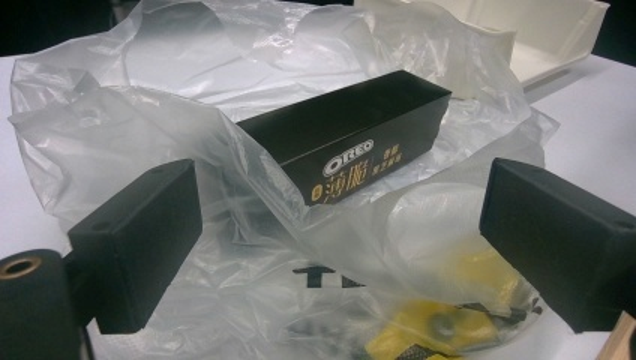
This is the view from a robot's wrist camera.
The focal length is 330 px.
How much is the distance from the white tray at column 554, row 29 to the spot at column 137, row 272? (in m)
0.617 m
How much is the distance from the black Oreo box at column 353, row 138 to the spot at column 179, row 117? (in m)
0.100 m
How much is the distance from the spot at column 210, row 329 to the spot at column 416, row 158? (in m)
0.189 m
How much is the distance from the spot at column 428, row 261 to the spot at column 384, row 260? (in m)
0.018 m
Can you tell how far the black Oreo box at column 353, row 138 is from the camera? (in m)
0.189 m
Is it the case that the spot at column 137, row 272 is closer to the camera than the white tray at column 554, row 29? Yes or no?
yes
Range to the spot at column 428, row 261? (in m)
0.119 m
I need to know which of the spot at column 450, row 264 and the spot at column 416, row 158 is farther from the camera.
the spot at column 416, row 158
